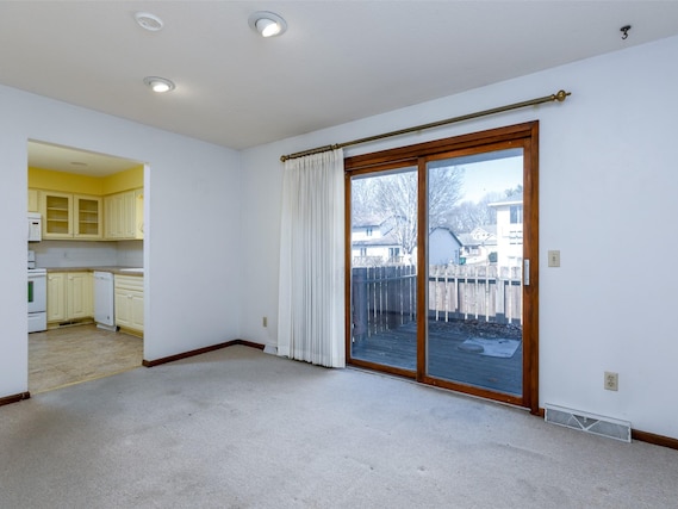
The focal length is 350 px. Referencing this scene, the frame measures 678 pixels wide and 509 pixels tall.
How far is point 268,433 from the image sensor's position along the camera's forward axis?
2.34m

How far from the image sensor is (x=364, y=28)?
2071mm

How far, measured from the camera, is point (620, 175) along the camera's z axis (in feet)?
7.41

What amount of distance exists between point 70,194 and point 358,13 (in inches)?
243

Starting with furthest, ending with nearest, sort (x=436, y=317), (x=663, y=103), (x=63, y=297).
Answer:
(x=63, y=297), (x=436, y=317), (x=663, y=103)

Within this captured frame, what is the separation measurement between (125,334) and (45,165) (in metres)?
2.83

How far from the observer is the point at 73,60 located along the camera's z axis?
2.48m

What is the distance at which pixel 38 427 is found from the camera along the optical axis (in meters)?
2.49

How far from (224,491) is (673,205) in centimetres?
305

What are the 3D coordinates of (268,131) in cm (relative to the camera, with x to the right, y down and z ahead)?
(-77, -136, 393)

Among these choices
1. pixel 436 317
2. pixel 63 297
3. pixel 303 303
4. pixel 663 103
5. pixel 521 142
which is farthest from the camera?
pixel 63 297

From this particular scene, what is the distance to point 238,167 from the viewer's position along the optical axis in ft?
15.5

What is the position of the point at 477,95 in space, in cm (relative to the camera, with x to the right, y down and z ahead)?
(113, -129, 282)

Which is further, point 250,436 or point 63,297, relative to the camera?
point 63,297

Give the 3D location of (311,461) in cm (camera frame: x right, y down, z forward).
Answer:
(-15, 118, 202)

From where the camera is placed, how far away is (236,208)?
470 centimetres

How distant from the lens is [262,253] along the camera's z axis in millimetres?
4464

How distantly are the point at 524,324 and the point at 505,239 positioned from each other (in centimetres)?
68

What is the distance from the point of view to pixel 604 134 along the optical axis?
7.57 ft

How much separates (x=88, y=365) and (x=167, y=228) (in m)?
1.65

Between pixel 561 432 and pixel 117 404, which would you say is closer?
pixel 561 432

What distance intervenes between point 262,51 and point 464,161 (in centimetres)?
179

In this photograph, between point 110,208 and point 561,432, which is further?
point 110,208
